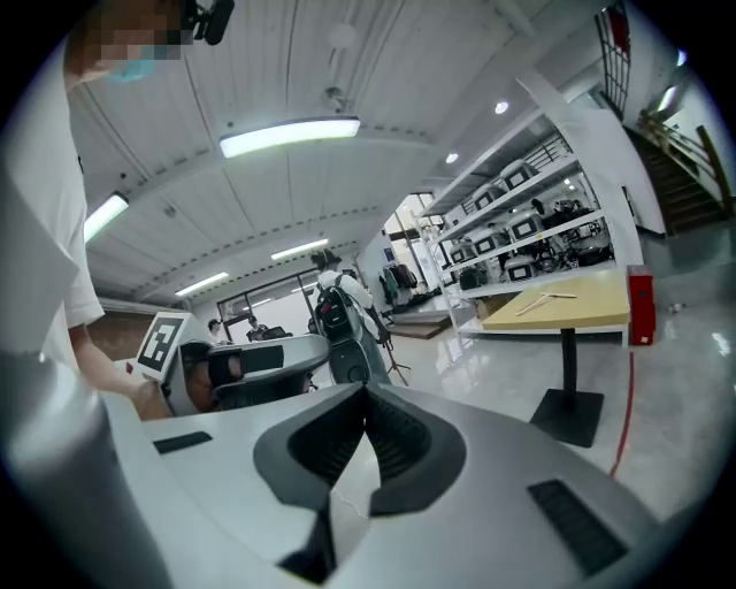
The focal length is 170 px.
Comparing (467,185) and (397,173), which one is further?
(397,173)

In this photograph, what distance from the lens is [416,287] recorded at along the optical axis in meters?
5.80

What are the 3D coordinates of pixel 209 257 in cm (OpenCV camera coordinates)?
(-304.2, -75.5, 257.5)

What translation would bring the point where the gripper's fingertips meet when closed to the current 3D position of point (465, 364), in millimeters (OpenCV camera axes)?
(1029, 676, 1600)

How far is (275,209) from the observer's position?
238.5 cm

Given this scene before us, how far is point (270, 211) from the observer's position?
7.743 ft

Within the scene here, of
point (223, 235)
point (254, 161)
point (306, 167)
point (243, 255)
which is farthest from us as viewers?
point (243, 255)

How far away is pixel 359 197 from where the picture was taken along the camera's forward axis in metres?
3.01

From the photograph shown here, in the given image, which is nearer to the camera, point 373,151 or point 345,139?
point 345,139

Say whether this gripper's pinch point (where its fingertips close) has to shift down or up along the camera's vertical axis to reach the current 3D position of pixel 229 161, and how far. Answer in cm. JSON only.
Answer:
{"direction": "up", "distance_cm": 142.0}

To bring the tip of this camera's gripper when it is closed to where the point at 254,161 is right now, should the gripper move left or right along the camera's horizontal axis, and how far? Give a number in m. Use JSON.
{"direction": "left", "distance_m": 1.228}

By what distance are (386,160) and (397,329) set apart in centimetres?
366.1

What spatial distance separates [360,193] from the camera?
9.557 ft

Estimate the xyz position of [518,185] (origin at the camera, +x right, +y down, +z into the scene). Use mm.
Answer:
(1215, -921, 1046)

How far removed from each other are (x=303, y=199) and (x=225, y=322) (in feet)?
13.17

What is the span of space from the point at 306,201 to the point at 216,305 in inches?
155.29

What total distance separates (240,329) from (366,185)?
15.429 feet

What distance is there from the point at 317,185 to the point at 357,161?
2.188 feet

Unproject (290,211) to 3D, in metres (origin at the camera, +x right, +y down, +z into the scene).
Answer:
(-1.338, -1.426, 2.588)

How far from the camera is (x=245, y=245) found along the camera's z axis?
2835mm

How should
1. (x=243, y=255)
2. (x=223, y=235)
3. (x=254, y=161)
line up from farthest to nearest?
(x=243, y=255) → (x=223, y=235) → (x=254, y=161)

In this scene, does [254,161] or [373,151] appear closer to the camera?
[254,161]

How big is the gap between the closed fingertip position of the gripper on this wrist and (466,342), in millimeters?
2512

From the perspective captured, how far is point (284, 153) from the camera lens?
4.825 ft

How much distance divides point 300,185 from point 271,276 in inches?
115.87

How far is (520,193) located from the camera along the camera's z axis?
108.7 centimetres

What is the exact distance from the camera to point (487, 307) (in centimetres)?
179.6
